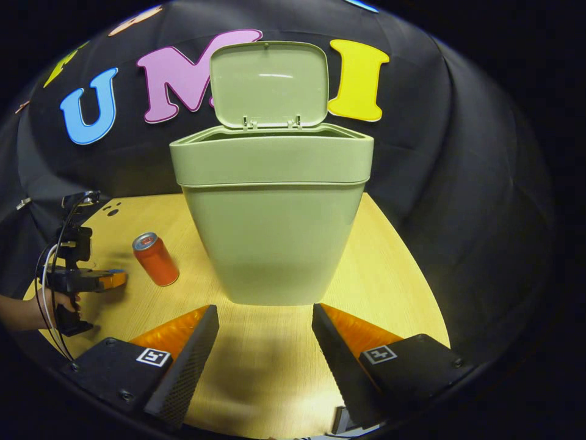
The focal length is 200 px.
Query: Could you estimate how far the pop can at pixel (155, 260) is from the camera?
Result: That's 283 millimeters.
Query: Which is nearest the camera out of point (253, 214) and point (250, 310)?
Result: That would be point (253, 214).
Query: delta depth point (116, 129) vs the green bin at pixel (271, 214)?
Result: 168 millimeters behind.
